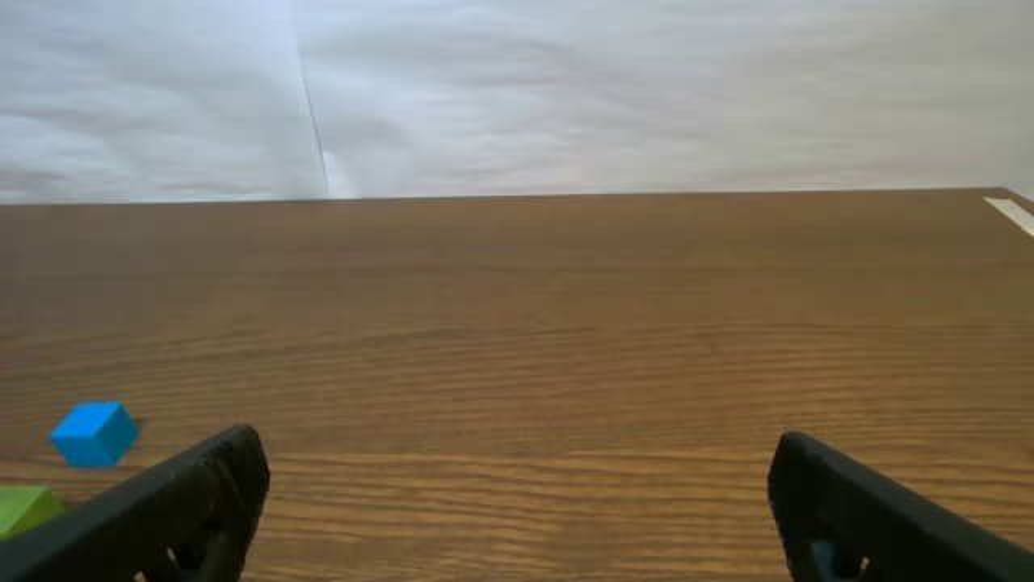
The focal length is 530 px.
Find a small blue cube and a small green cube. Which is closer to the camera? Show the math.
Small blue cube: at (94, 434), depth ≈ 29.9 cm
Small green cube: at (29, 503), depth ≈ 25.8 cm
Comparison: 25.8 < 29.9
Closer: small green cube
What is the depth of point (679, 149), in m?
0.59
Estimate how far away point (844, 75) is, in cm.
54.4
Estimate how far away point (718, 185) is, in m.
0.62
